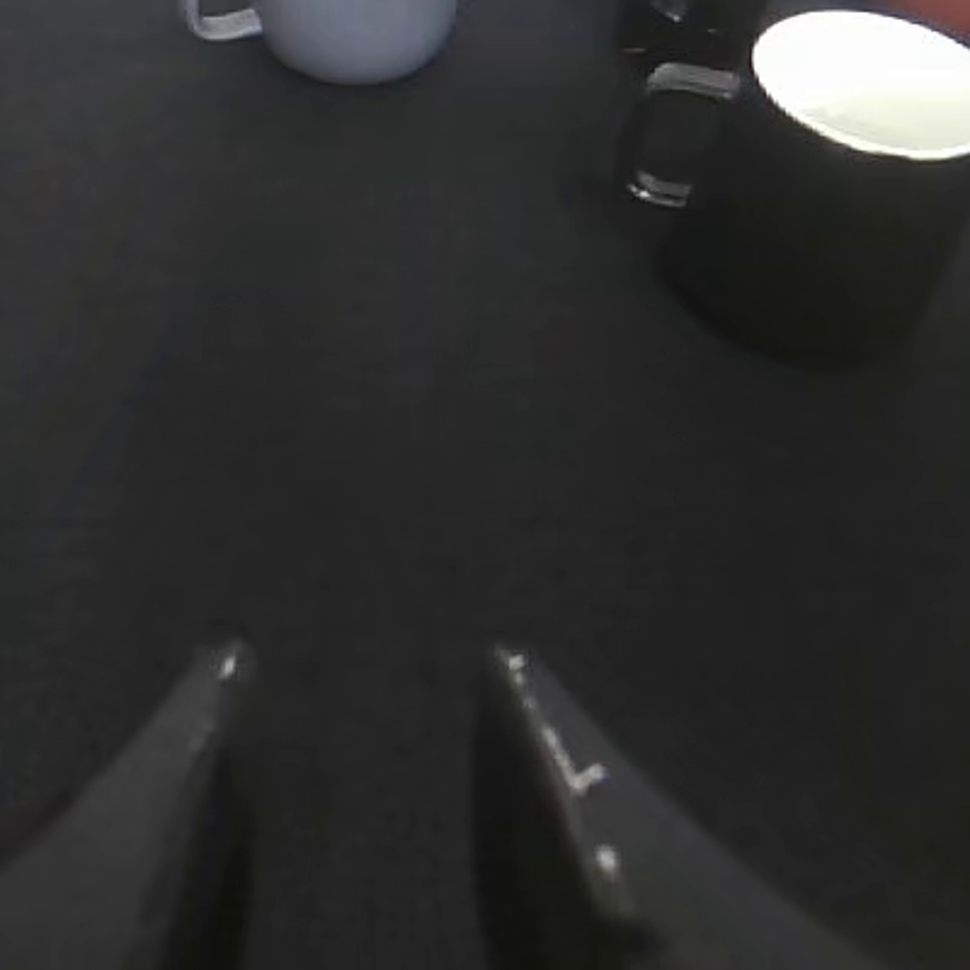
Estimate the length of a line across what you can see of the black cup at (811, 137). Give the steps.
True span ≈ 11.6 cm
Edges: (724, 330), (868, 15)
Apparent span = √((868 − 724)² + (330 − 15)²) = 346 px
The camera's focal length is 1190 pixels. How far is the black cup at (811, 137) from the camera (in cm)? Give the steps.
Depth = focal length × true span ÷ apparent span = 1190 × 11.6 ÷ 346 = 39.9 cm
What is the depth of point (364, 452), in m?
0.368
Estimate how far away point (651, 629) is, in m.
0.332
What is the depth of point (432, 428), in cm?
37.6
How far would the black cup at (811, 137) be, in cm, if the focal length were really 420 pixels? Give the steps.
Depth = focal length × true span ÷ apparent span = 420 × 11.6 ÷ 346 = 14.1 cm
